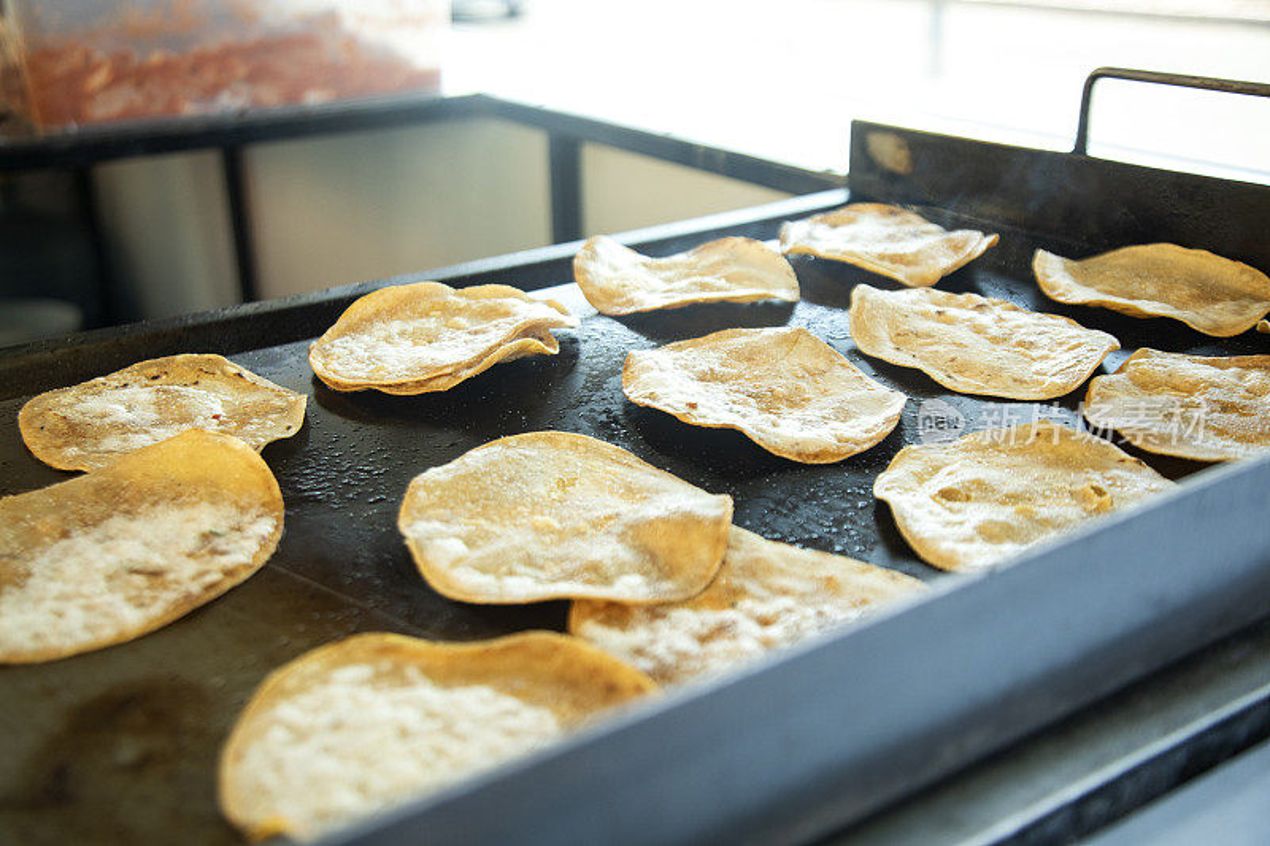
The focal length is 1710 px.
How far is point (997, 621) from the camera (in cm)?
51.3
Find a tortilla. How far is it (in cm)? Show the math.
Location: (404, 724)
Opposite edges: (219, 775), (642, 673)
Apparent size = √((642 - 219)² + (775 - 673)²) = 435 px
Real size ≈ 13.5 cm
Depth = focal length × real size / apparent size = 1710 × 13.5 / 435 = 53.1 cm
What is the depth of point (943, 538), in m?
0.60
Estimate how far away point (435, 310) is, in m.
0.75
